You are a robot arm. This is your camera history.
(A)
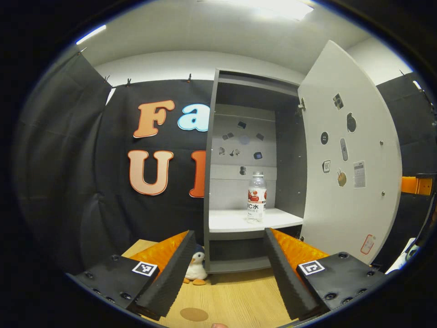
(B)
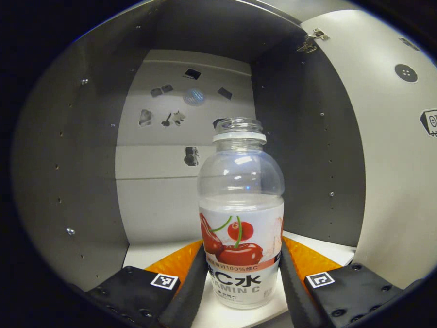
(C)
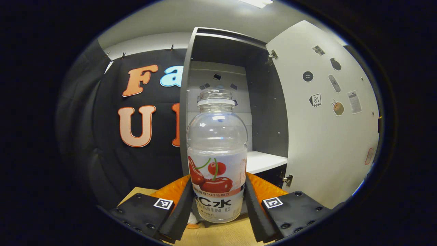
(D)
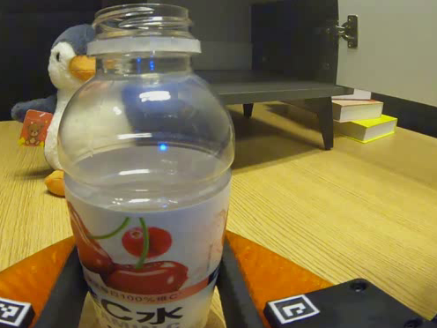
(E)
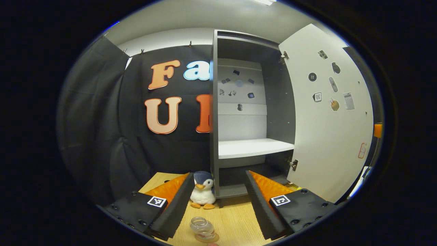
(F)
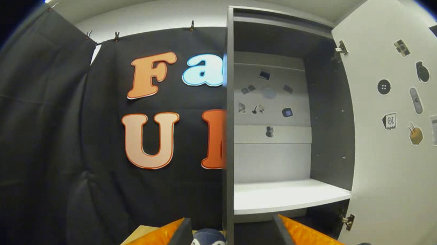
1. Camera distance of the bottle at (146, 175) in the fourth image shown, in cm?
8.5 centimetres
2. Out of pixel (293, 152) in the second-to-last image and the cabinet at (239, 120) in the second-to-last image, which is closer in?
pixel (293, 152) in the second-to-last image
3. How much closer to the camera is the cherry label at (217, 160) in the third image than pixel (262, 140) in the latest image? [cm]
53.3 centimetres
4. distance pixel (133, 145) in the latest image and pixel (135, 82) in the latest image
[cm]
40.0 centimetres
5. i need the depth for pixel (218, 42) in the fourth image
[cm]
55.9 centimetres
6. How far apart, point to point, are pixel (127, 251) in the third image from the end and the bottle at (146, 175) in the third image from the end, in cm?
3.1 centimetres
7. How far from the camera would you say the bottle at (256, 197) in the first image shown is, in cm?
44.6 centimetres
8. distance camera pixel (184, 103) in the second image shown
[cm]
34.7 centimetres
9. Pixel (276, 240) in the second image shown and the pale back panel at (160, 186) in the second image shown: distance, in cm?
26.6 centimetres
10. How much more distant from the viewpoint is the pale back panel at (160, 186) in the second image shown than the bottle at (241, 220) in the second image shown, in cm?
21.8 centimetres
